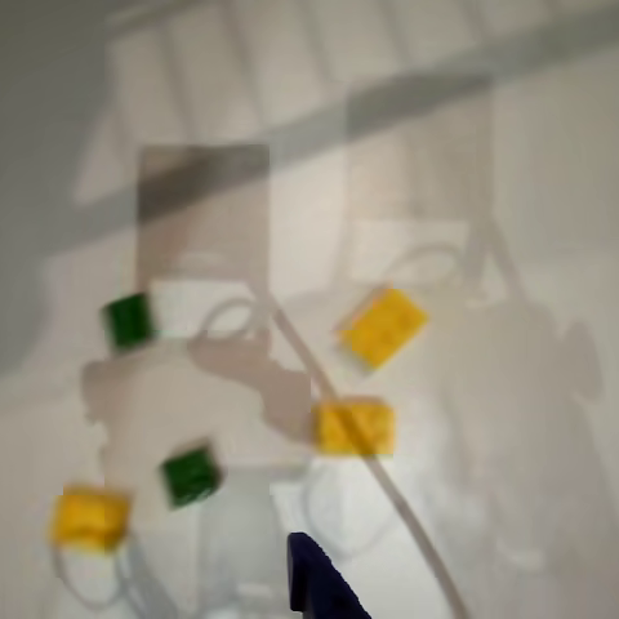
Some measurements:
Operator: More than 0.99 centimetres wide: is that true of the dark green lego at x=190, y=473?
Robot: Yes
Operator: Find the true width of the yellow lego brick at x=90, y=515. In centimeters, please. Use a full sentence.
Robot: The real width of the yellow lego brick at x=90, y=515 is roughly 3.1 centimetres.
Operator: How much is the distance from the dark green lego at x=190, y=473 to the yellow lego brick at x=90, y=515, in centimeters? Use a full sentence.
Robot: The distance separating the dark green lego at x=190, y=473 and the yellow lego brick at x=90, y=515 is roughly 4.4 centimetres.
